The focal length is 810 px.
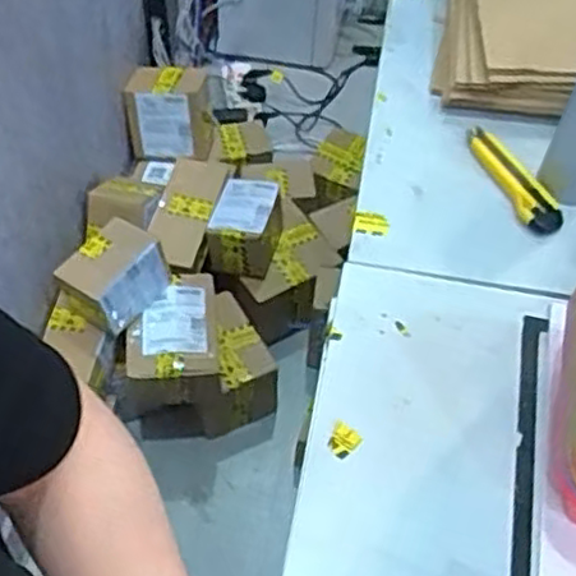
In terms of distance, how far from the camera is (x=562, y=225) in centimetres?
84.7

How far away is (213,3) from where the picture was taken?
6.811 ft

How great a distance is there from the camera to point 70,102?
4.576 feet

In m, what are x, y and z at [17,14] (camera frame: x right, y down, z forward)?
(-0.361, -0.359, 1.097)

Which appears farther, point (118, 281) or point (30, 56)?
point (118, 281)

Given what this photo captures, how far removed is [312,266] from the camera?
158.1 cm

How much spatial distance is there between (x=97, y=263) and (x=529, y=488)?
2.839 ft

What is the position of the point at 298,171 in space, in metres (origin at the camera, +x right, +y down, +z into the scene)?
(0.020, -0.254, 1.844)

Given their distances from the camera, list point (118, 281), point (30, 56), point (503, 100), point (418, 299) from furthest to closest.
point (118, 281), point (30, 56), point (503, 100), point (418, 299)

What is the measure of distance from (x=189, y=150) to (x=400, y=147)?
0.857 m

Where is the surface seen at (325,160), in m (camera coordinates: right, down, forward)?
(0.080, -0.280, 1.855)

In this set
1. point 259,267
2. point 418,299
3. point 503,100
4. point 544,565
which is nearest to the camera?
point 544,565

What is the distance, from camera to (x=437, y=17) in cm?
105.4

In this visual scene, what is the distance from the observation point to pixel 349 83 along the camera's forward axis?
2185mm

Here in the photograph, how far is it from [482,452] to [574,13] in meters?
0.539

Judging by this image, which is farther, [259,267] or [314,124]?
[314,124]

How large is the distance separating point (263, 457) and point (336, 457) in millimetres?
848

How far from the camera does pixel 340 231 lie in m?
1.650

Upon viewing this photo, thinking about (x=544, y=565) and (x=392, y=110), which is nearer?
(x=544, y=565)

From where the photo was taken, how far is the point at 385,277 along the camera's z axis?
0.805 meters

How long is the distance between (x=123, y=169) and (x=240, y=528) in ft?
2.596

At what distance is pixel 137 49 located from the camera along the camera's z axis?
5.546 ft
